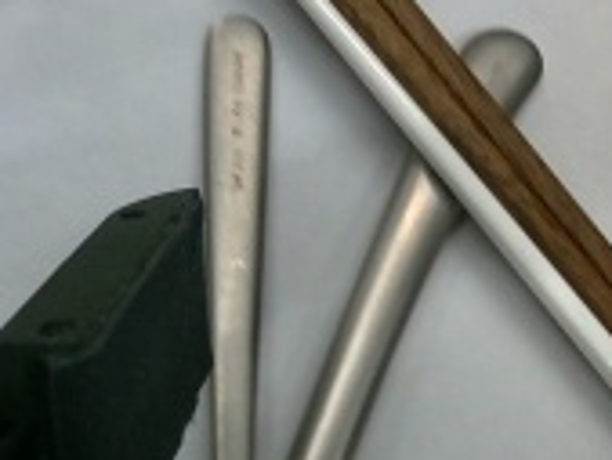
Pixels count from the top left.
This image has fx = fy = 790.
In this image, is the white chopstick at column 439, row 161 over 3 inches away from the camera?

yes

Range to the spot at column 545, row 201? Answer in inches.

It's about 6.1 inches away.

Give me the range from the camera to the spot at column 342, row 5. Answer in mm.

The camera is 156 millimeters from the spot at column 342, row 5.

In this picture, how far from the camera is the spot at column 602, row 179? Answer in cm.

About 17.0 centimeters.

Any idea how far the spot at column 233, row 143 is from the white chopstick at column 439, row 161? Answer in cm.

About 4.1 centimeters apart.

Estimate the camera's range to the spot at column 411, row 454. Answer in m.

The depth is 0.150 meters.

